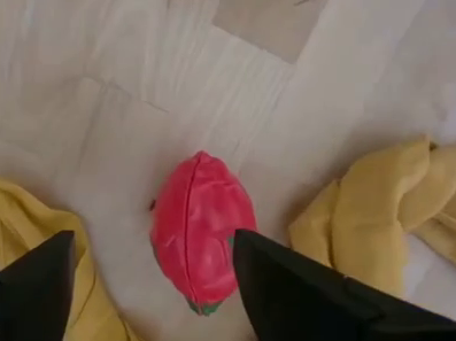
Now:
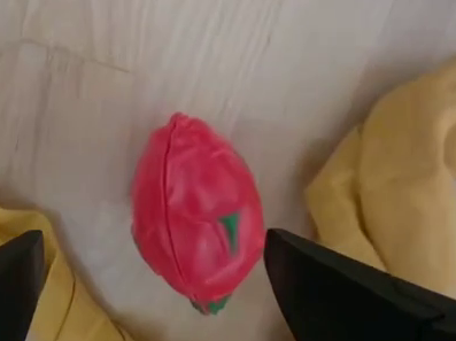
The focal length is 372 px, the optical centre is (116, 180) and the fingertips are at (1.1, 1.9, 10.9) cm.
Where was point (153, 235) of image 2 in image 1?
[171, 245]
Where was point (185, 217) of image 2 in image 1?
[199, 234]
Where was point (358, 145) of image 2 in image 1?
[336, 195]
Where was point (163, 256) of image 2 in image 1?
[176, 262]
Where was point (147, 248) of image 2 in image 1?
[163, 254]
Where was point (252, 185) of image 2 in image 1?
[252, 215]
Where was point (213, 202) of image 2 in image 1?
[222, 225]
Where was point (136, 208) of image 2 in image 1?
[158, 221]
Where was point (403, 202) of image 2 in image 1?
[364, 245]
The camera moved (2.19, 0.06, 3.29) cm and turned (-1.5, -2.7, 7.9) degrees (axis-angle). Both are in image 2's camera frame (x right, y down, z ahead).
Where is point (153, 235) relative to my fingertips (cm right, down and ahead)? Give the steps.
Match in image 1: (171, 245)
Lens distortion: small
With the camera's turn undone = (171, 245) rotated by (1.5, 2.7, -7.9) degrees = (197, 226)
Shift in x = 197 - 153 = 44 px
Pixels from centre = 197 - 116 = 81 px
Depth = (focal length * move right - pixels from centre * move ahead) / shift = (372 * 2.19 - 81 * 3.29) / 44 = (814.68 - 266.49) / 44 = 548.19 / 44 = 12.5 cm
Right of the camera = (x - centre x) * depth / focal length = (153 - 116) * 12.5 / 372 = 1.2 cm
Down from the camera = (y - centre y) * depth / focal length = (235 - 180) * 12.5 / 372 = 1.8 cm
Offset = (right, down, depth) - fingertips = (1.2, 1.8, 12.5) - (1.1, 1.9, 10.9) = (0.1, -0.1, 1.6) cm
Between the fingers? maybe
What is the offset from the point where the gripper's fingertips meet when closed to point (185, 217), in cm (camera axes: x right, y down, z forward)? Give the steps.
Match in image 1: (199, 234)
Lens distortion: small
With the camera's turn undone = (199, 234) rotated by (1.5, 2.7, -7.9) degrees = (223, 211)
Shift in x = 223 - 185 = 38 px
Pixels from centre = 223 - 116 = 107 px
Depth = (focal length * move right - pixels from centre * move ahead) / shift = (372 * 2.19 - 107 * 3.29) / 38 = (814.68 - 352.03) / 38 = 462.65 / 38 = 12.2 cm
Right of the camera = (x - centre x) * depth / focal length = (185 - 116) * 12.2 / 372 = 2.3 cm
Down from the camera = (y - centre y) * depth / focal length = (217 - 180) * 12.2 / 372 = 1.2 cm
Offset = (right, down, depth) - fingertips = (2.3, 1.2, 12.2) - (1.1, 1.9, 10.9) = (1.2, -0.7, 1.3) cm
Between the fingers? maybe
